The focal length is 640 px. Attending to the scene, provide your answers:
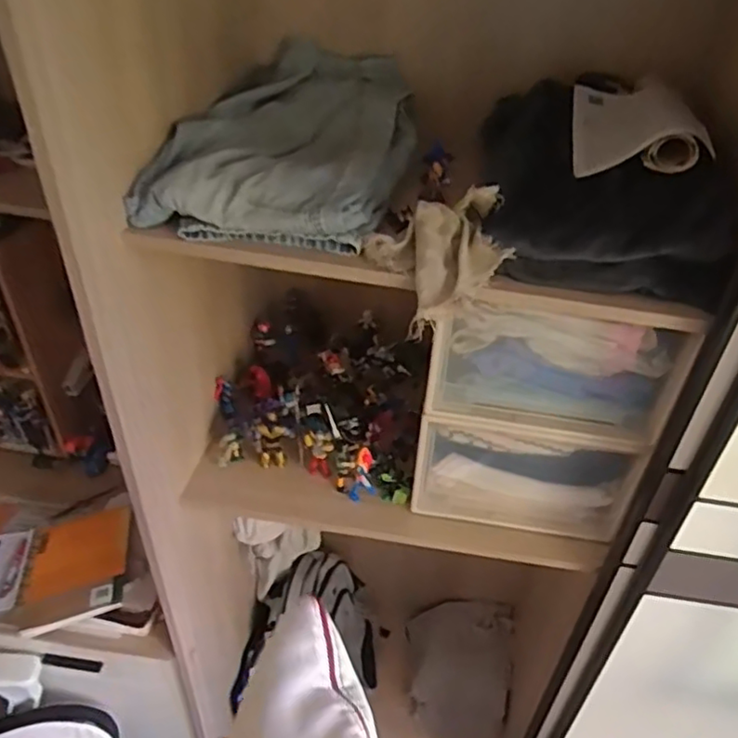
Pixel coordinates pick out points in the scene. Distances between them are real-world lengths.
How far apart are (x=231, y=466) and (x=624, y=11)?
125.9 centimetres

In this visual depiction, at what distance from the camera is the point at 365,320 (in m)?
1.370

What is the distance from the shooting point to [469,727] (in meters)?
1.712

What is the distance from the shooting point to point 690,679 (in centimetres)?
98.7

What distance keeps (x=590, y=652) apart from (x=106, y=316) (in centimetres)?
90.0

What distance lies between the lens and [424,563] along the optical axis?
197.3 centimetres

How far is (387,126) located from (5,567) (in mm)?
1151

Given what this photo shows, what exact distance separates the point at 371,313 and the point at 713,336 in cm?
76.5

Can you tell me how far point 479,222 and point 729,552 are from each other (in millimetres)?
543

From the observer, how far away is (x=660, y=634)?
36.36 inches

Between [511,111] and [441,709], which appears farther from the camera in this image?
[441,709]

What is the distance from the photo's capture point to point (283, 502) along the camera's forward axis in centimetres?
109.6

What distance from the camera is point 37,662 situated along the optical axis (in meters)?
1.305

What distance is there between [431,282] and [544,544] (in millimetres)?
522

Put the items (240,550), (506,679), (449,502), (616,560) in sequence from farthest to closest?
(506,679)
(240,550)
(449,502)
(616,560)

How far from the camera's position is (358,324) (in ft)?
4.529

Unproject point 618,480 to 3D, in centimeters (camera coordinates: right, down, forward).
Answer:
(39.4, 17.5, 96.0)

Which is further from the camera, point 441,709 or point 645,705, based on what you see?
point 441,709

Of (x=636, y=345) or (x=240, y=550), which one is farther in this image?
(x=240, y=550)

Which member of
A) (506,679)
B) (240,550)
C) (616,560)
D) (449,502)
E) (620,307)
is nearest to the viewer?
(620,307)

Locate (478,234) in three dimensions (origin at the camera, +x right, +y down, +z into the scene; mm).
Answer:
(134, -159, 769)

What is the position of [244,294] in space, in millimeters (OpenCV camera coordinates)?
(-235, -142, 1286)

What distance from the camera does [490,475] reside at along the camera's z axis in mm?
1004
